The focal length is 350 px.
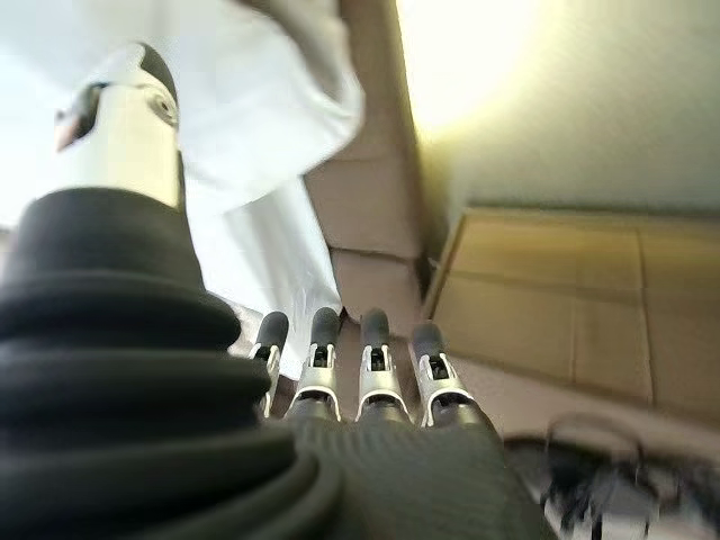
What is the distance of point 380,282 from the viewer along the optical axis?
0.62 meters

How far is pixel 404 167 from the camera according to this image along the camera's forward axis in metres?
0.49

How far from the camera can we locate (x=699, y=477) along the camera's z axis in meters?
0.36

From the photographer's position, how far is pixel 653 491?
396mm

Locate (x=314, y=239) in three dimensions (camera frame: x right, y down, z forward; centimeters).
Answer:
(-4.1, -1.5, 62.2)

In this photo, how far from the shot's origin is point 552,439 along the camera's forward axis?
0.43 m

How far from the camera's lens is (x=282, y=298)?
2.042ft

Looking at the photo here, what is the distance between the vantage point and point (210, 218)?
1.531 feet

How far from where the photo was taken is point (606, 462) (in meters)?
0.40

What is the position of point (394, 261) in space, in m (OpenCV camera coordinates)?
(0.095, 0.024, 0.587)

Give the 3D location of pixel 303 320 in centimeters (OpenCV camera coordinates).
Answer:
(-6.8, 14.3, 69.1)

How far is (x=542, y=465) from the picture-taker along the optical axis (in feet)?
1.47
